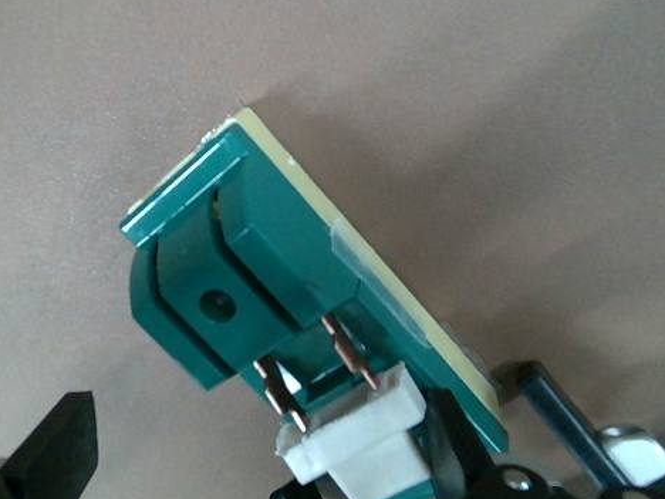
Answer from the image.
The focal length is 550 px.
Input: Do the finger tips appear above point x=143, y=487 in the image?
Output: yes
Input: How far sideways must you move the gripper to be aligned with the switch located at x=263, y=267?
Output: 0.004 m to the right
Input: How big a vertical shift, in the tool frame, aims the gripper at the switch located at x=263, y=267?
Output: 0.050 m up
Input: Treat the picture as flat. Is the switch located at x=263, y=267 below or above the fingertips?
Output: above
